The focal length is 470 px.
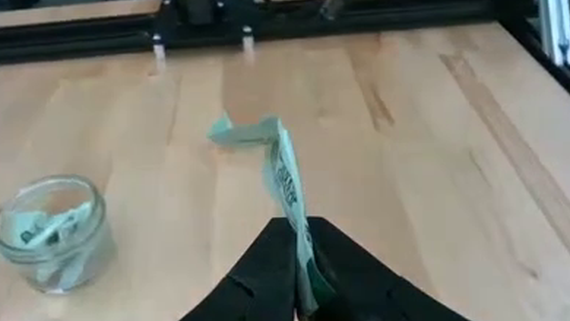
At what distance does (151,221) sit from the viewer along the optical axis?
0.355m

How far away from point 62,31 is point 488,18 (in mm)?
535

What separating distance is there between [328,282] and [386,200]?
297 mm

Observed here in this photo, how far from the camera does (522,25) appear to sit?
0.571 m

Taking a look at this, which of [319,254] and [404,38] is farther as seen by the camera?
[404,38]

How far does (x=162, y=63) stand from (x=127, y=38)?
0.065 metres

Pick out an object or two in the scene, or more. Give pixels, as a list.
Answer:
- pale green packet [282,172]

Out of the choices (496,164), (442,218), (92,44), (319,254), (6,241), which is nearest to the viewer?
(319,254)

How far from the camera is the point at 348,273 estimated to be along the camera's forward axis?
7.7cm

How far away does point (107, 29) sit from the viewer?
1.921 feet

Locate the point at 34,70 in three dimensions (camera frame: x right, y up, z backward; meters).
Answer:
(-0.302, 0.108, -0.542)

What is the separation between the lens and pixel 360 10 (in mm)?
587

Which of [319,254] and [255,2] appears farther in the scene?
[255,2]

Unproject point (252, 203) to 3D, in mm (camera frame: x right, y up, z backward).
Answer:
(-26, -33, -366)

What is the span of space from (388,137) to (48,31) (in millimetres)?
457

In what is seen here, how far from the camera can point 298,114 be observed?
17.88 inches

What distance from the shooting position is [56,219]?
0.296 m

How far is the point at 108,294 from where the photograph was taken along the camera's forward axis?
0.304 meters
